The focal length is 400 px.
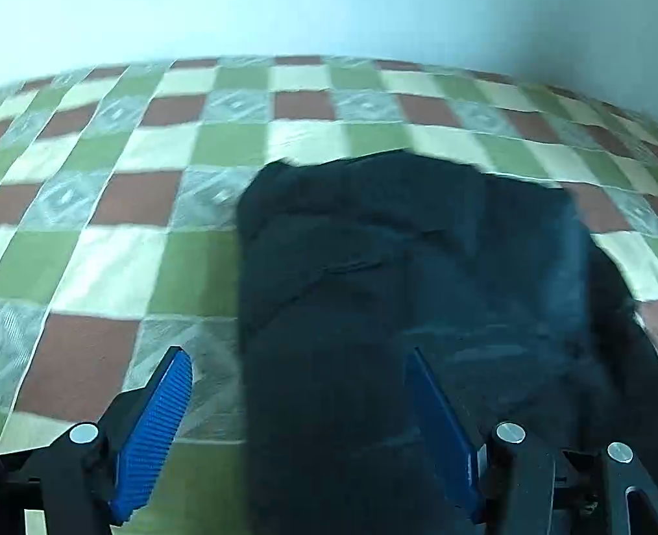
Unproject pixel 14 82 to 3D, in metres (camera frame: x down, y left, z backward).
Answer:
(-0.453, 0.766, -0.679)

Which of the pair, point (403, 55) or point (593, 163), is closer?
point (593, 163)

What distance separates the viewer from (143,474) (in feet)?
0.239

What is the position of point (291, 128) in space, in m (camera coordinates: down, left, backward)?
(-0.190, 0.050, -0.525)

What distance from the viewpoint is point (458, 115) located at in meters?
0.595

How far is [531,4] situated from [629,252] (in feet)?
1.967

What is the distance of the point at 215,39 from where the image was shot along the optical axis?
27.67 inches

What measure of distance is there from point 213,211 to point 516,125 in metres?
0.516

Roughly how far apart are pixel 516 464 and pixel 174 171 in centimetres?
46.8

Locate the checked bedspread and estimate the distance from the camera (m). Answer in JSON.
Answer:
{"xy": [53, 250], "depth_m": 0.348}

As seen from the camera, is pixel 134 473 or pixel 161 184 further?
pixel 161 184

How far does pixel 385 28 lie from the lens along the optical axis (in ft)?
2.320

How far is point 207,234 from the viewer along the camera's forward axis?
1.261ft

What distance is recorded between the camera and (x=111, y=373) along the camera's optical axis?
0.271 m

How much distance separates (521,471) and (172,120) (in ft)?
1.948

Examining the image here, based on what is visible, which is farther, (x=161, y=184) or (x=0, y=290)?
(x=161, y=184)

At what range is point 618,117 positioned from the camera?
732mm

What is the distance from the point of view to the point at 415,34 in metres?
0.715

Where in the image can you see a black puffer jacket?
(342, 376)
